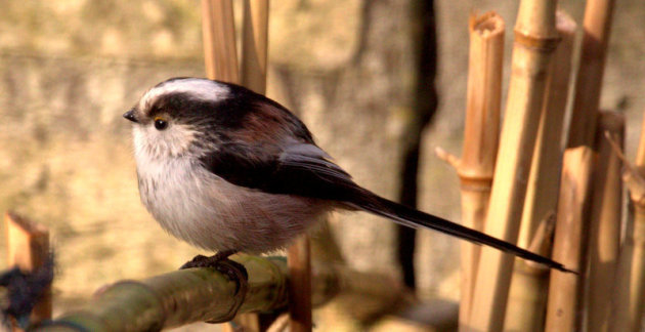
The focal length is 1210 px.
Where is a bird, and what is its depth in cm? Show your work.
Position in the image: (252, 172)
Edges: (132, 135), (571, 271)
Size in pixels = sqrt((571 - 132)^2 + (271 - 135)^2) = 460 px
Real size ≈ 14.0 cm
Depth = focal length * real size / size in pixels = 1210 * 14.0 / 460 = 36.8 cm
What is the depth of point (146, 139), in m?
0.373
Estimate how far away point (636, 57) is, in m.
0.476
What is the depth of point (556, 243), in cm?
38.0
